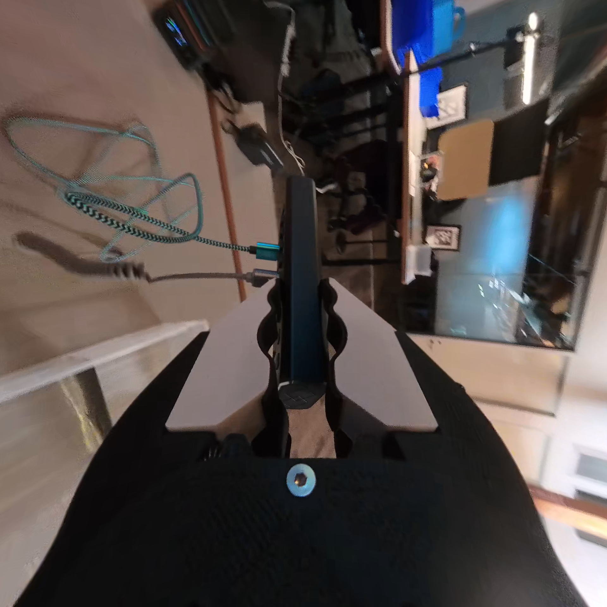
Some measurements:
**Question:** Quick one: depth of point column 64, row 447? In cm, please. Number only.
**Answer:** 33.5

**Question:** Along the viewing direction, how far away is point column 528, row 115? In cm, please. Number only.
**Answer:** 107.1

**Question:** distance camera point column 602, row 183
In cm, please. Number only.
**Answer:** 260.5

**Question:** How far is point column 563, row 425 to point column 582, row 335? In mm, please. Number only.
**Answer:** 1262

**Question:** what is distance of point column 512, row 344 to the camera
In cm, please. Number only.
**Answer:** 332.8

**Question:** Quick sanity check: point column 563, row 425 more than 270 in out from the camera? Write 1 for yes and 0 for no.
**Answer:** 0

